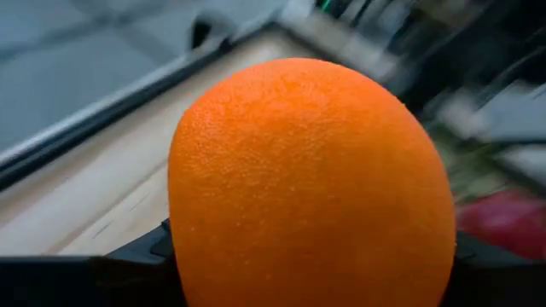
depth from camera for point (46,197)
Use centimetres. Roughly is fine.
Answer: 29
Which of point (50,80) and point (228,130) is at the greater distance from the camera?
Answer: point (50,80)
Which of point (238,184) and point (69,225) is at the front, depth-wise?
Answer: point (238,184)
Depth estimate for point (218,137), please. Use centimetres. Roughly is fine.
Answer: 6
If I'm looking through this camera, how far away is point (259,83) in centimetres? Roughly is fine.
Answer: 7
